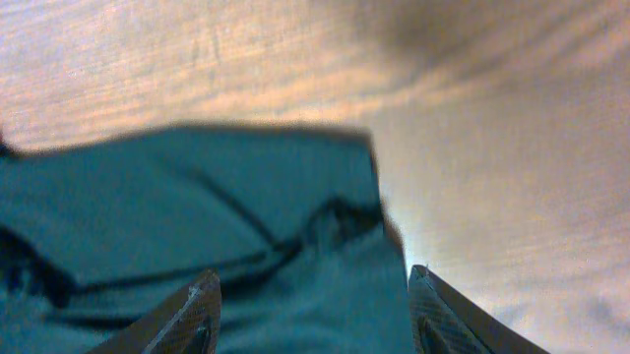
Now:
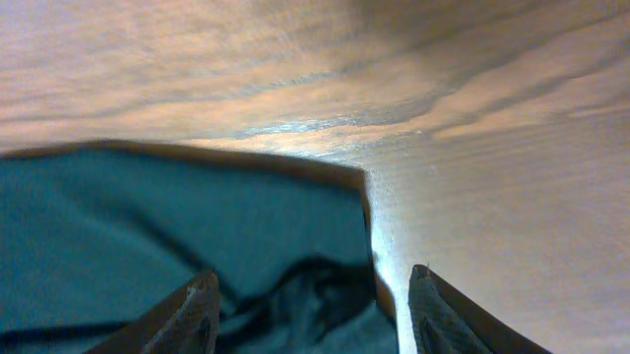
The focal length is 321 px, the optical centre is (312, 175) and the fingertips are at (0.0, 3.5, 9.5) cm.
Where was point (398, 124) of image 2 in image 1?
[392, 94]
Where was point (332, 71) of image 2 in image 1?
[343, 62]
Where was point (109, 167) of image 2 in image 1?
[186, 142]
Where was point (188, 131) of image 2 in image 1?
[243, 112]
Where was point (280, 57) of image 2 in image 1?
[307, 56]
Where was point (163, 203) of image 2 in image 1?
[224, 167]
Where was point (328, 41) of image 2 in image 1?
[340, 41]
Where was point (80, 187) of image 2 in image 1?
[165, 160]
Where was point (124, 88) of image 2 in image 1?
[198, 85]
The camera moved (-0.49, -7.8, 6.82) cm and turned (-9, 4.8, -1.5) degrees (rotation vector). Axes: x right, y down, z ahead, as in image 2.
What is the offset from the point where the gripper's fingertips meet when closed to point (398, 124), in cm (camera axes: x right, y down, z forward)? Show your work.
Match in image 1: (392, 94)
Lens distortion: small
Without the rotation = (392, 94) rotated by (9, -4.8, 1.5) degrees = (370, 42)
Shift in y = 42 - 124 = -82 px
Pixels from centre = 42 - 175 = -133 px
Depth = (focal length * move down - pixels from centre * move ahead) / shift = (321 * (-7.8) - (-133) * 6.82) / (-82) = (-2503.8 - (-907.06)) / (-82) = -1596.74 / (-82) = 19.5 cm
Right of the camera = (x - centre x) * depth / focal length = (398 - 312) * 19.5 / 321 = 5.2 cm
Down from the camera = (y - centre y) * depth / focal length = (124 - 175) * 19.5 / 321 = -3.1 cm
From the fingertips = (right, down, depth) - fingertips = (5.2, -3.1, 19.5) - (0.0, 3.5, 9.5) = (5.2, -6.6, 10.0) cm
Between the fingers? no
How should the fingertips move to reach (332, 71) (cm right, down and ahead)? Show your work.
Match in image 1: (343, 62)
Lens distortion: small
Without the rotation = (343, 62) rotated by (9, -4.8, 1.5) degrees = (321, 3)
Shift in y = 3 - 71 = -68 px
Pixels from centre = 3 - 175 = -172 px
Depth = (focal length * move down - pixels from centre * move ahead) / shift = (321 * (-7.8) - (-172) * 6.82) / (-68) = (-2503.8 - (-1173.04)) / (-68) = -1330.76 / (-68) = 19.6 cm
Right of the camera = (x - centre x) * depth / focal length = (332 - 312) * 19.6 / 321 = 1.2 cm
Down from the camera = (y - centre y) * depth / focal length = (71 - 175) * 19.6 / 321 = -6.4 cm
From the fingertips = (right, down, depth) - fingertips = (1.2, -6.4, 19.6) - (0.0, 3.5, 9.5) = (1.2, -9.9, 10.1) cm
Between the fingers? no
